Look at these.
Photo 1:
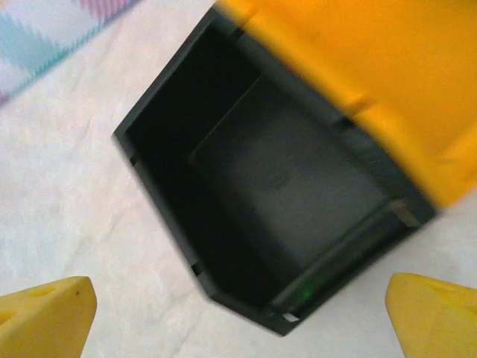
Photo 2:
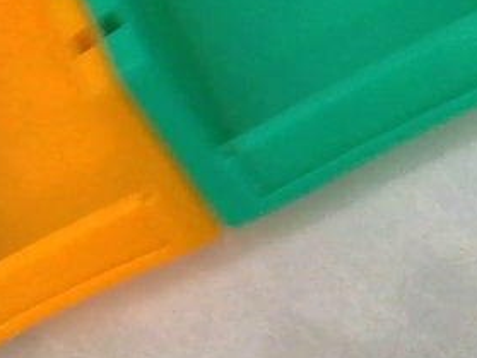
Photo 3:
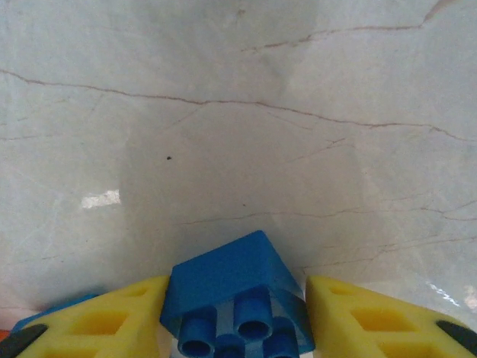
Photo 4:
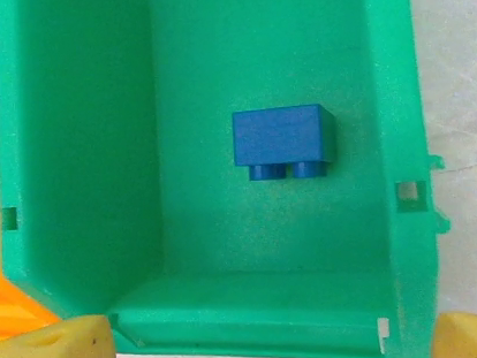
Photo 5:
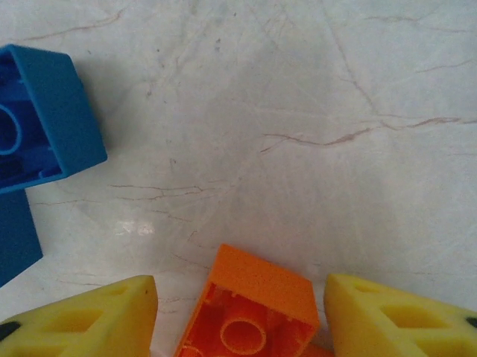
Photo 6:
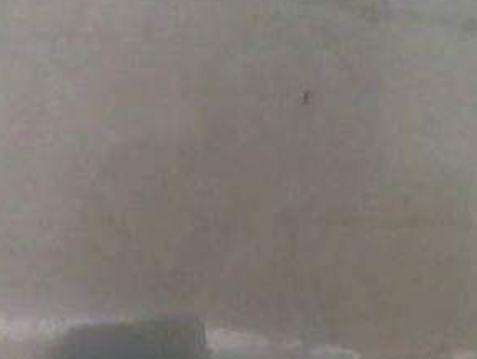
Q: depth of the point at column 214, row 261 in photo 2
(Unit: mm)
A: approx. 248 millimetres
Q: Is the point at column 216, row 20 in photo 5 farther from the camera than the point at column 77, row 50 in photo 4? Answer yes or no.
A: no
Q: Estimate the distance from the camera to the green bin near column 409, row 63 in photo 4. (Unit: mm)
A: approx. 98 millimetres
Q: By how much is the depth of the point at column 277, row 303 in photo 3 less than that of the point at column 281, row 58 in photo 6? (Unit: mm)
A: 33 millimetres
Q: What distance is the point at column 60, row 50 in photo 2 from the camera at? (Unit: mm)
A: approx. 271 millimetres
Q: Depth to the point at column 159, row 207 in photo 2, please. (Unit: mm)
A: approx. 208 millimetres
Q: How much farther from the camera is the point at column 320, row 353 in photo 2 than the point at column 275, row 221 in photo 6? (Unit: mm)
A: 123 millimetres
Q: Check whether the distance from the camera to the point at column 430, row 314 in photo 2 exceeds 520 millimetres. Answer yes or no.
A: no
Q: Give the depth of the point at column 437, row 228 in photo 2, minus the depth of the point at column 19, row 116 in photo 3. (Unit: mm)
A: 163 millimetres
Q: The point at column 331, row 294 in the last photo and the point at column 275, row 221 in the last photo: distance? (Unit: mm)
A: approx. 16 millimetres
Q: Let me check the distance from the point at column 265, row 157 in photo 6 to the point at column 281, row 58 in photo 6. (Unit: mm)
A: approx. 16 millimetres
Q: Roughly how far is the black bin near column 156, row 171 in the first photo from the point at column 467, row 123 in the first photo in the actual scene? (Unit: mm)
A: approx. 204 millimetres
